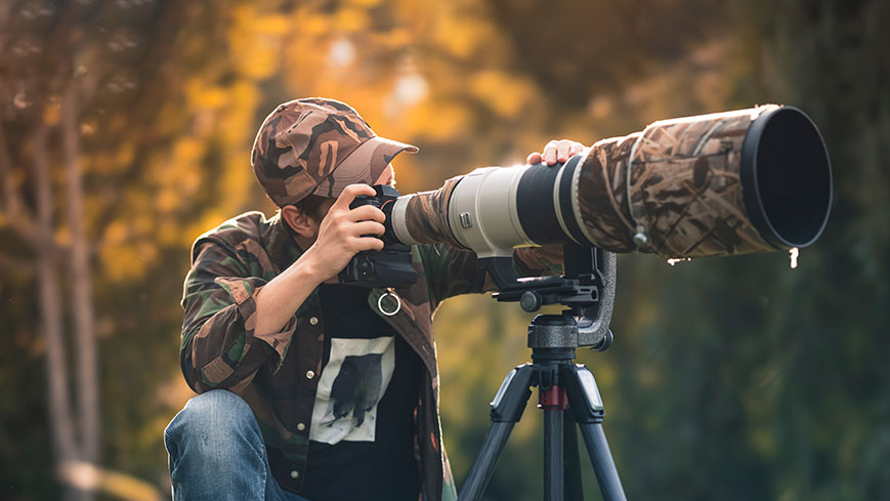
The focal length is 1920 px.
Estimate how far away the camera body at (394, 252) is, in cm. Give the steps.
Edges: (380, 185), (380, 288)
Actual span ≈ 15.8 cm
Span in pixels = 288 - 185 = 103 px
Distance from the camera = focal length * actual span / span in pixels = 1920 * 15.8 / 103 = 294.5 cm
